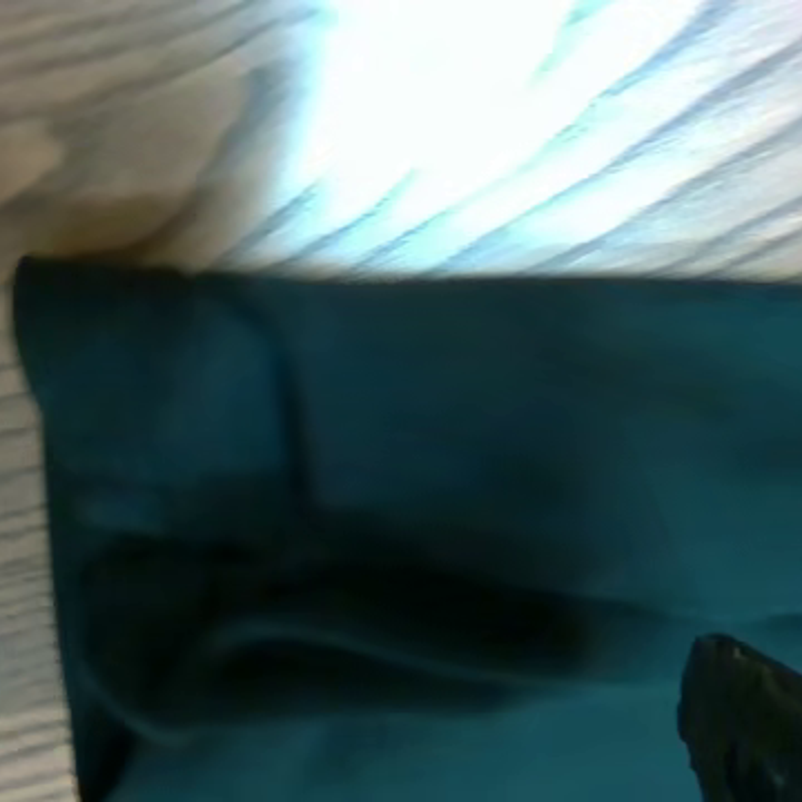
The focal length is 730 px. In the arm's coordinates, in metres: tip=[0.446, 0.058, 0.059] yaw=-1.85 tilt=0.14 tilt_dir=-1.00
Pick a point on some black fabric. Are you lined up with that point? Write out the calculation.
Black fabric: at (424, 497)
Spot straight below the gripper: (309, 463)
Error right in the picture ≈ 0.025 m
Error up in the picture ≈ -0.011 m
Picture right, in the arm's axes = (cos(yaw), sin(yaw)) = (cos(-1.85), sin(-1.85)) = (-0.276, -0.961)
Picture up, in the arm's axes = (-sin(yaw), cos(yaw)) = (0.961, -0.276)
Move = error right × picture right + error up × picture up = 0.025 × (-0.276, -0.961) + (-0.011) × (0.961, -0.276) = (-0.017, -0.021) m
Goal = tip + move = (0.446, 0.058) + (-0.017, -0.021) = (0.429, 0.037) m
Distance to move = √((-0.017)² + (-0.021)²) = 0.027 m
Lined up (within 0.02 m)? 0.027 ≥ 0.02, so no
